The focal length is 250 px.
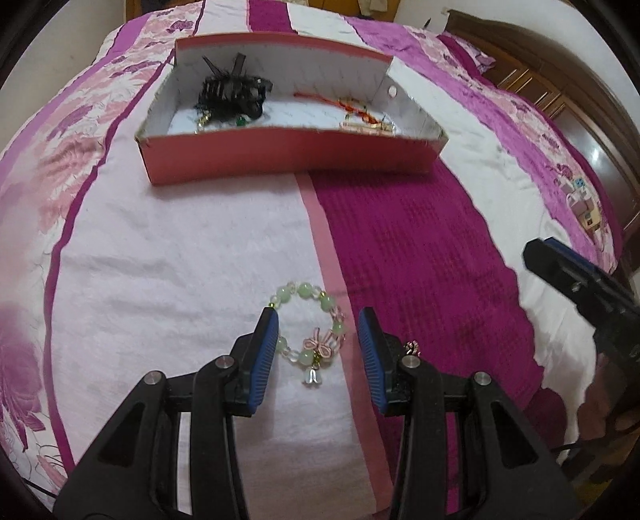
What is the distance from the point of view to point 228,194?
164 mm

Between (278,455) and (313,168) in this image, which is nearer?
(278,455)

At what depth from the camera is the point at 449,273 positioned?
0.166 metres

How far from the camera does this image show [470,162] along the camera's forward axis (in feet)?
0.870

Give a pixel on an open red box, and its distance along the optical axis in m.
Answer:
(280,153), 0.166 m

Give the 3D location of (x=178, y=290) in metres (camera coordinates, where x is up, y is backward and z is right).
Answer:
(-0.020, -0.123, -0.078)

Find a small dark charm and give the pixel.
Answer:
(411, 347)

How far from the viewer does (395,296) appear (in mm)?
148

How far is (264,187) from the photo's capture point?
0.173m

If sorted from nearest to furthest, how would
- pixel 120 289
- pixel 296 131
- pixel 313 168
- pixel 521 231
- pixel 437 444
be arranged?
pixel 437 444, pixel 120 289, pixel 296 131, pixel 313 168, pixel 521 231

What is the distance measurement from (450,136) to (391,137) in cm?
20.0

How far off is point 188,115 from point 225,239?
0.573 ft

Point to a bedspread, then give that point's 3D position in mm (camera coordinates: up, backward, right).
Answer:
(180, 256), at (-1, -133, -82)

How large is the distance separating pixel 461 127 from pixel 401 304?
37.4cm

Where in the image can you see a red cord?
(352, 109)

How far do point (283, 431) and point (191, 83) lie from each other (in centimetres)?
33.5

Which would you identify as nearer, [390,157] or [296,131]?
[296,131]

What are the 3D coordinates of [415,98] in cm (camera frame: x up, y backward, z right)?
(28.5, -35.4, 18.0)

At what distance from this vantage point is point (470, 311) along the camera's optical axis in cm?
15.4

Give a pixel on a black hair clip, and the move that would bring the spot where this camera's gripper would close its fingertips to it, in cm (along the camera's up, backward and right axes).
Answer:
[232,93], offset (18.9, -5.9, -8.0)

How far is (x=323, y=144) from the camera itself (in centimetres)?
16.7

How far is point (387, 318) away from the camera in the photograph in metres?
0.140
